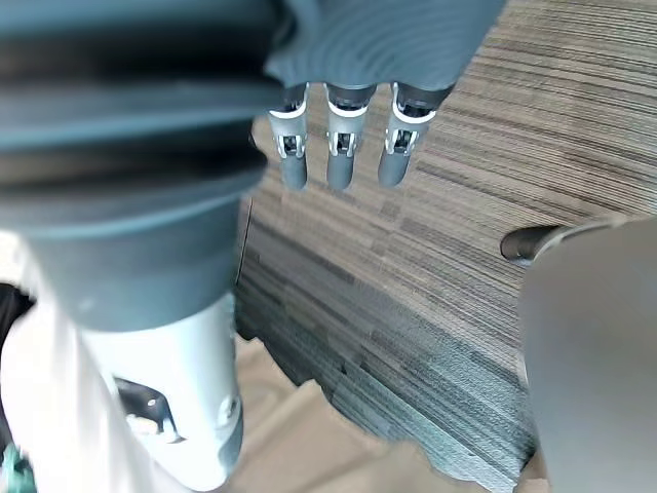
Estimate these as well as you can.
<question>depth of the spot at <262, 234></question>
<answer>897 mm</answer>
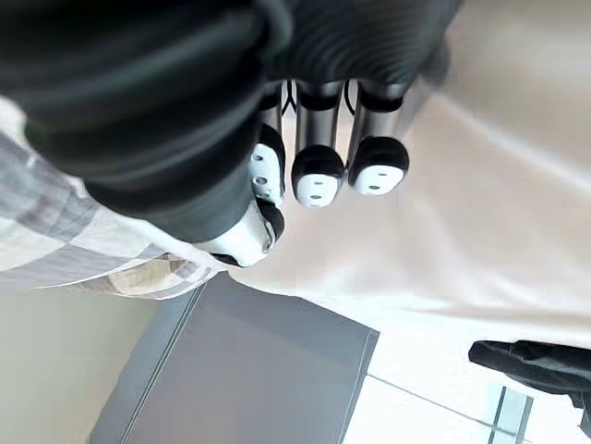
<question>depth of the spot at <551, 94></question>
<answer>106 mm</answer>
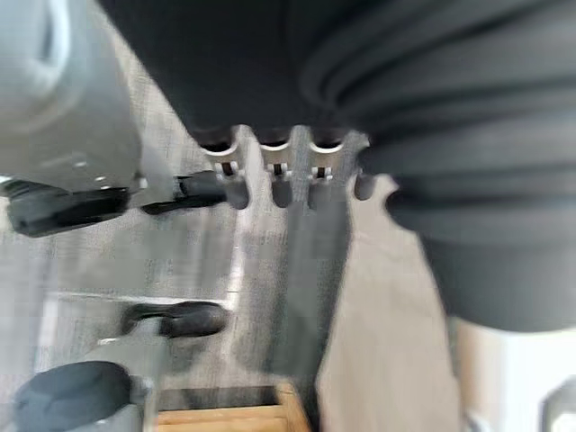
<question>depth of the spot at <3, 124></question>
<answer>131 mm</answer>
